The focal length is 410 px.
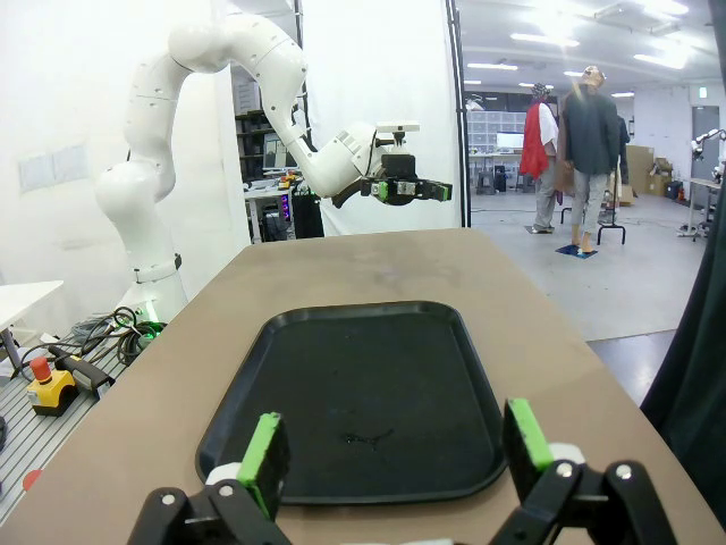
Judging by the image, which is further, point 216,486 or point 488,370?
point 488,370

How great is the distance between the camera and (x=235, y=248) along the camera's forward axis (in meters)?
1.873

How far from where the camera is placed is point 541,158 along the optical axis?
12.576 ft

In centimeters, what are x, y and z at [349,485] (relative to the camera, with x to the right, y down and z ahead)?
(-1.0, 15.7, 29.1)

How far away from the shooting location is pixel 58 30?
1.461 m

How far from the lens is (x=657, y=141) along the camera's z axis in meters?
5.372

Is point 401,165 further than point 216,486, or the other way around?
point 401,165

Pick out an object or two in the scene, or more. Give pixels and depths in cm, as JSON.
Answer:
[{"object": "tray", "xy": [363, 376], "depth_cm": 43.1}]

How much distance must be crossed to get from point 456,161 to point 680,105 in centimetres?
564.7

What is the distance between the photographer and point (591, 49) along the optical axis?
447.7 cm

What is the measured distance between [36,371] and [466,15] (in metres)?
4.888

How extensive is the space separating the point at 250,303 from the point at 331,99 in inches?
71.43

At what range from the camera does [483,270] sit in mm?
699

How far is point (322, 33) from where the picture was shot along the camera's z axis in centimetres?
200.5

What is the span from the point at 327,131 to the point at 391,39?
0.665 metres

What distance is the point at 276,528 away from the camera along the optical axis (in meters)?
0.075

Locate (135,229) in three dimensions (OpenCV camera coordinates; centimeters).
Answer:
(-46.4, -11.1, 73.5)

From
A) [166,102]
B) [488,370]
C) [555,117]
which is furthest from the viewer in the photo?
[555,117]
